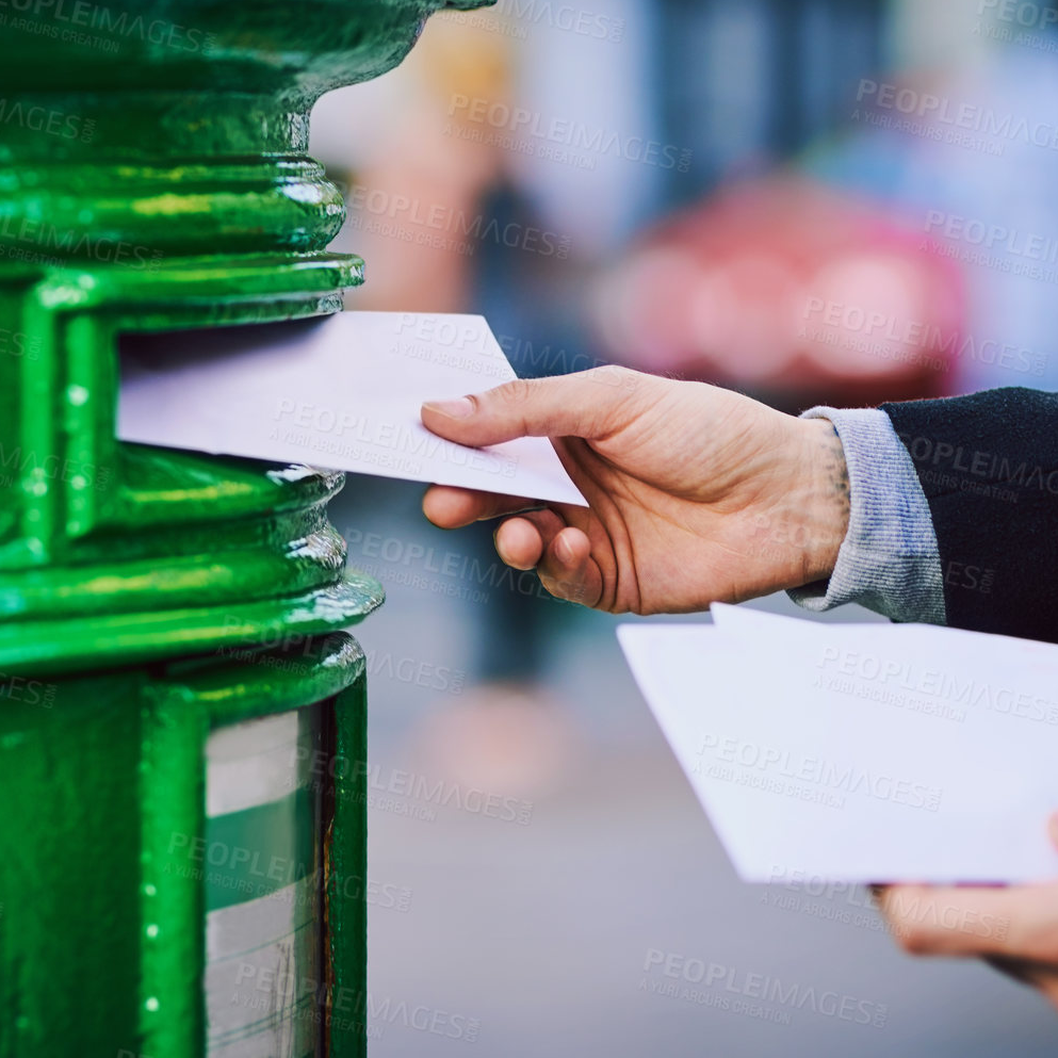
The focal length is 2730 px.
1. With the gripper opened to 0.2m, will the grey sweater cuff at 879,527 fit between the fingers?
Yes
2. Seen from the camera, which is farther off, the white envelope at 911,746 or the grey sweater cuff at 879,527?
The grey sweater cuff is the more distant one.
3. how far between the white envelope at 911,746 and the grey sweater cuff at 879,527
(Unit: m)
I'd say 0.238m.
